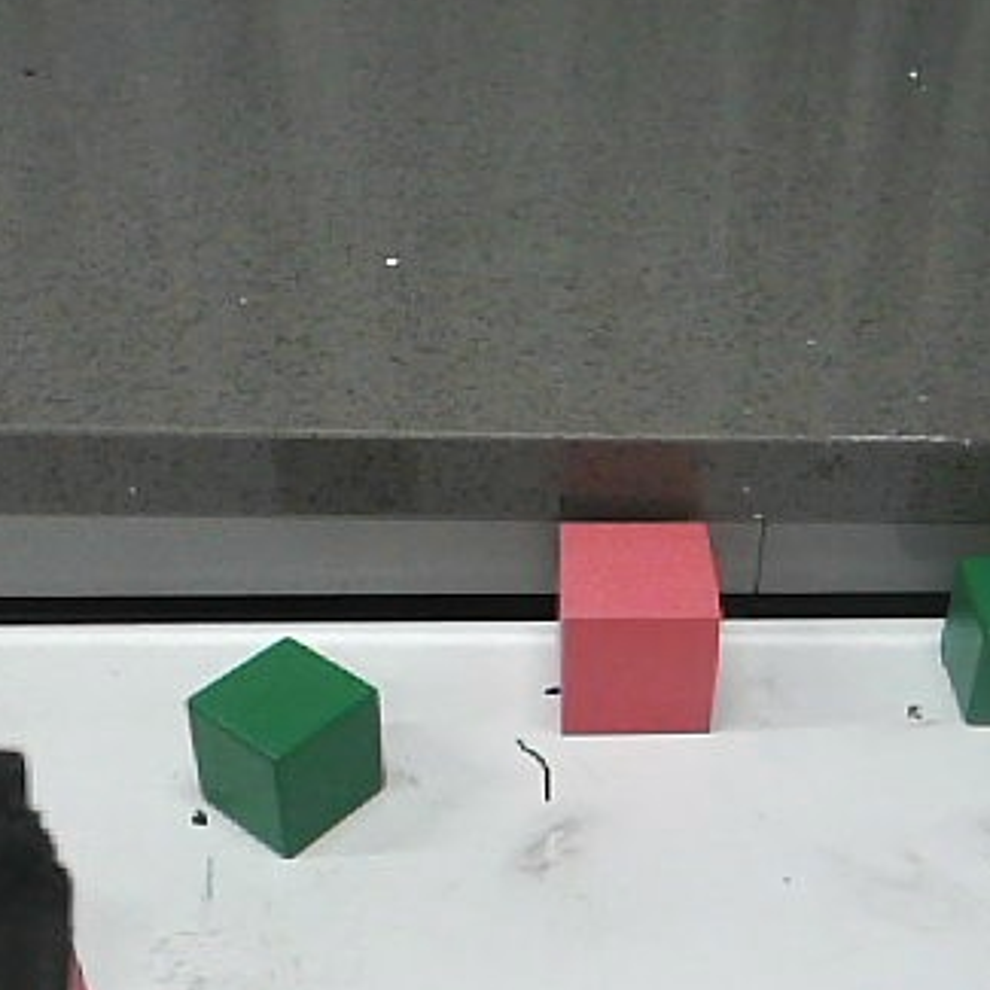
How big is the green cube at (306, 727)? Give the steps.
Physical size ≈ 7.0 cm
Edge pixels: (212, 799), (365, 683)
Size in pixels = √((365 - 212)² + (799 - 683)²) = 192 px
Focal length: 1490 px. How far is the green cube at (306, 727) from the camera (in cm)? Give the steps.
Depth = focal length · physical size / size in pixels = 1490 · 7.0 / 192 = 54.3 cm
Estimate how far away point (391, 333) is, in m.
0.646
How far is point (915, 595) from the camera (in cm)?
64.6
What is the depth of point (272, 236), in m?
0.716
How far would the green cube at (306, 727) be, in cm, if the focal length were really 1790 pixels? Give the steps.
Depth = focal length · physical size / size in pixels = 1790 · 7.0 / 192 = 65.3 cm
